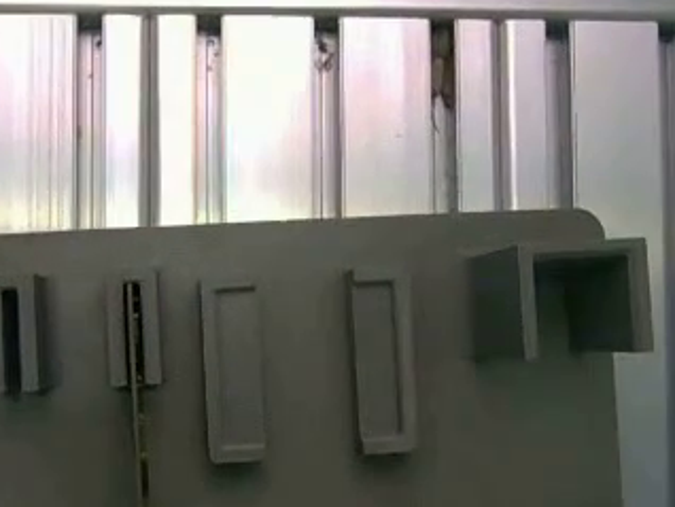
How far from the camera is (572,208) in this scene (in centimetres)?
30.1

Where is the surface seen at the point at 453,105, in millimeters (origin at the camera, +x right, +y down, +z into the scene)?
(38, -50, 302)

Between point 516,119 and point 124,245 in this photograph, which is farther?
point 516,119

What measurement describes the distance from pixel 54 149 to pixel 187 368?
0.085 meters

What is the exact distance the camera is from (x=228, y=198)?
278mm

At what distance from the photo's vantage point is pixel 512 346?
25.3cm

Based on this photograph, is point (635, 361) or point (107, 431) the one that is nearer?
point (107, 431)

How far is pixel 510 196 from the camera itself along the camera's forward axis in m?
0.298

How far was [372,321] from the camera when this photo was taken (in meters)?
0.267

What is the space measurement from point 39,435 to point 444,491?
0.429 feet

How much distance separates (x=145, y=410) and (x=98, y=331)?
0.029 m

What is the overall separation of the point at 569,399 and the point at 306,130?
0.405ft

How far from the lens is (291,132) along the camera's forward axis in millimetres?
286

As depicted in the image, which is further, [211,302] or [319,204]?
[319,204]

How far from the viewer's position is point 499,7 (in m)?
0.303

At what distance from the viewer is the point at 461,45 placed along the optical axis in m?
0.300

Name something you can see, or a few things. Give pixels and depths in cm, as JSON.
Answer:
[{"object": "ram", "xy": [141, 486], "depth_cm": 25.0}]

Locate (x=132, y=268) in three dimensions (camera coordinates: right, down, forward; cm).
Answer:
(-6.1, 0.4, 24.7)
